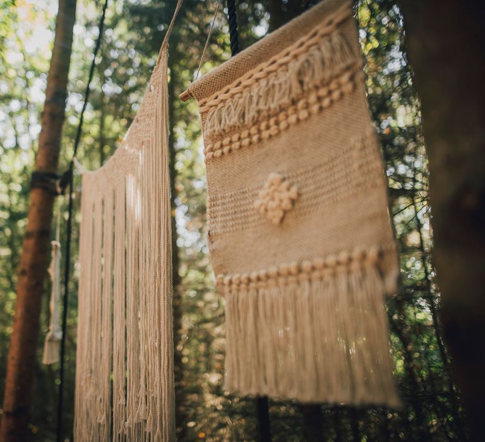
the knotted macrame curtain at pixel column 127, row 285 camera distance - 97 centimeters
